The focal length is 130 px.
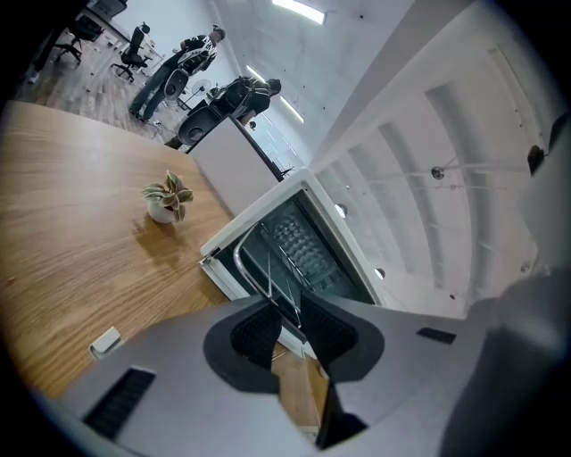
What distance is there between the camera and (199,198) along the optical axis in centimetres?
36.4

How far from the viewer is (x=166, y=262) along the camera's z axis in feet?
0.552

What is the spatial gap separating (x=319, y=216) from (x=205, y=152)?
56.6cm

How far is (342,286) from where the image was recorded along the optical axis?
1.245 feet

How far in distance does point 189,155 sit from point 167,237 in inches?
17.79

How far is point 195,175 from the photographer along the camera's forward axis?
41.9 cm

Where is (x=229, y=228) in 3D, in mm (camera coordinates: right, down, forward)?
(-98, 2, 217)

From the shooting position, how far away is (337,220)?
0.215 m

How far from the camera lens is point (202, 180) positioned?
45.0cm

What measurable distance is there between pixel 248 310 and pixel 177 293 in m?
0.169

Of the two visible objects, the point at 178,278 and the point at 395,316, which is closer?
the point at 395,316

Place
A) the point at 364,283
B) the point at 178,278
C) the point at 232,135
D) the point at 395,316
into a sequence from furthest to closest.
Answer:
the point at 232,135, the point at 364,283, the point at 178,278, the point at 395,316

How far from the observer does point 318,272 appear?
19.78 inches

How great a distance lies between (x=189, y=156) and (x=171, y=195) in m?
0.427

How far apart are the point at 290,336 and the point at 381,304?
0.744 ft

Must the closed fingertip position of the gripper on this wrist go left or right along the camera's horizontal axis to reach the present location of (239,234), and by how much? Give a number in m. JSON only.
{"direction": "left", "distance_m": 0.092}

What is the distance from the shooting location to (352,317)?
0.063m

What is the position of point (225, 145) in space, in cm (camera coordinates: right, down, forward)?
(-25.8, -33.9, 47.7)

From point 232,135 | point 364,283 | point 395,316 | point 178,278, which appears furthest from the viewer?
point 232,135

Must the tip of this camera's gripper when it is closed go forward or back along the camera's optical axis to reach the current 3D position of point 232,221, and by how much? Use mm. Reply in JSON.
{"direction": "forward", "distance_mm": 106}

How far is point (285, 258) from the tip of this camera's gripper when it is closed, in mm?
377

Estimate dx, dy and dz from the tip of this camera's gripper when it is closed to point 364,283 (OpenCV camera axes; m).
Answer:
(0.151, 0.064, 0.135)

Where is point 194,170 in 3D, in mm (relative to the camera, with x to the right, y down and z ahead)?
(-352, -210, 424)

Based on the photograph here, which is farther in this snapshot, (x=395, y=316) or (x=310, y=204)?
(x=310, y=204)

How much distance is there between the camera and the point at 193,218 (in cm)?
29.3

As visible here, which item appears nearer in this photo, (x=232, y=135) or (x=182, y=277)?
(x=182, y=277)

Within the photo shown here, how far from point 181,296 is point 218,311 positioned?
0.515 feet
